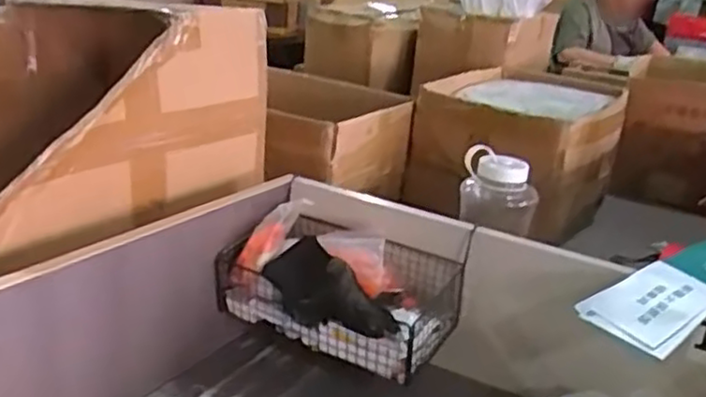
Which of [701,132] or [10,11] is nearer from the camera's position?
[10,11]

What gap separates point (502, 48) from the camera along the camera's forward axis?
1864 millimetres

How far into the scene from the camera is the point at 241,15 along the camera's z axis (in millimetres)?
946

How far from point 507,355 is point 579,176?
588mm

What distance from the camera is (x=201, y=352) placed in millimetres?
896

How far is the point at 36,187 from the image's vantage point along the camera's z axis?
0.72m

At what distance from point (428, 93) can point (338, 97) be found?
19.1 cm

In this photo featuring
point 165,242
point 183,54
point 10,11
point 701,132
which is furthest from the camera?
point 701,132

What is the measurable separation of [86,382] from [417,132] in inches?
34.65

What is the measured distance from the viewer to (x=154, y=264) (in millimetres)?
780

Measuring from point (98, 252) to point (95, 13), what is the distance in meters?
0.48

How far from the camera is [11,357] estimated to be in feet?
2.11

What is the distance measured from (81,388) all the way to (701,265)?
2.240ft

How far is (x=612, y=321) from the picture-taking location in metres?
0.72

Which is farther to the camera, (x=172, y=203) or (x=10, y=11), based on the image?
(x=10, y=11)

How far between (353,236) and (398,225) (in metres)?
0.06

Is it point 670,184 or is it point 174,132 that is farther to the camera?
point 670,184

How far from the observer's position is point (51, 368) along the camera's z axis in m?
0.68

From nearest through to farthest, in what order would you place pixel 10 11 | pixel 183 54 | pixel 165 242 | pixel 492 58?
pixel 165 242 < pixel 183 54 < pixel 10 11 < pixel 492 58

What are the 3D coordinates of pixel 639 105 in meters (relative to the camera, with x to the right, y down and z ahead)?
(0.703, -0.228, 1.731)

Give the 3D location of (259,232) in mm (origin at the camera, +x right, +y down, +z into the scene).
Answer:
(-117, 43, 886)

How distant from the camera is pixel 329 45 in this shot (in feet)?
6.69

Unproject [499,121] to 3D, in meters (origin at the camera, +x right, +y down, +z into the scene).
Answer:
(0.278, -0.147, 1.342)
